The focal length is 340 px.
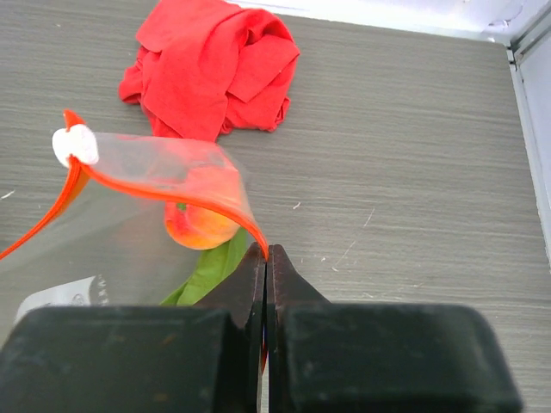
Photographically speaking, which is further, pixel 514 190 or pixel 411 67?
pixel 411 67

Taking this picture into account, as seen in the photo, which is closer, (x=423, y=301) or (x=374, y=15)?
(x=423, y=301)

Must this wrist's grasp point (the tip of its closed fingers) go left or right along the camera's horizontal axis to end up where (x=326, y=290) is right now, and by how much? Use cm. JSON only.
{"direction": "right", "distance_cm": 6.6}

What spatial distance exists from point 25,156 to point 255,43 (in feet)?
1.005

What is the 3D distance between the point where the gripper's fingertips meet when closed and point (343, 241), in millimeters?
276

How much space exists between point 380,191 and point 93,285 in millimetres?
359

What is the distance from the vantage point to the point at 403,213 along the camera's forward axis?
428 millimetres

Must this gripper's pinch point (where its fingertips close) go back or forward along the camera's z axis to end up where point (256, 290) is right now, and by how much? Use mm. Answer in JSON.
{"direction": "back", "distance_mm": 57}

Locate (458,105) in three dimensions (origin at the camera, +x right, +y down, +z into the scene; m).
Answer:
(0.275, -0.154, 0.491)

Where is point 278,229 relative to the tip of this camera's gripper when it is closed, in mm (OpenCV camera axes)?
(11, 5, 257)

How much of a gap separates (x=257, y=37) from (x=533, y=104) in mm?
436

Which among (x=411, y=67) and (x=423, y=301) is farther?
(x=411, y=67)

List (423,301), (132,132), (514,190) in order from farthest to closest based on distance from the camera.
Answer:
(514,190)
(132,132)
(423,301)

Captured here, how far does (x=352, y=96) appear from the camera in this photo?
477 millimetres

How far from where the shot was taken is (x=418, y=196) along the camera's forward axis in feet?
1.437

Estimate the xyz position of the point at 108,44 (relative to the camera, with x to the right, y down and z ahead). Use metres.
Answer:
(-0.225, -0.231, 0.465)

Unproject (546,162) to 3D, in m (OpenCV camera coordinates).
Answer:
(0.388, -0.068, 0.471)

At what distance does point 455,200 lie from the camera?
0.441 meters

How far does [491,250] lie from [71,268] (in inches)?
19.90

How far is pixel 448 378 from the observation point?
0.099ft

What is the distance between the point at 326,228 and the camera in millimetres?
413

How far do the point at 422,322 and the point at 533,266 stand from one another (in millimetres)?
506

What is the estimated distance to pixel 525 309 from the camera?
1.327ft

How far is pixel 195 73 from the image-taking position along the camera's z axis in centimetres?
36.1

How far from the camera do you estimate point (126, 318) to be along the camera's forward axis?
34 millimetres

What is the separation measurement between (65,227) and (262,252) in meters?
0.347

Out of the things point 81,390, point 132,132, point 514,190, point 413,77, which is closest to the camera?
point 81,390
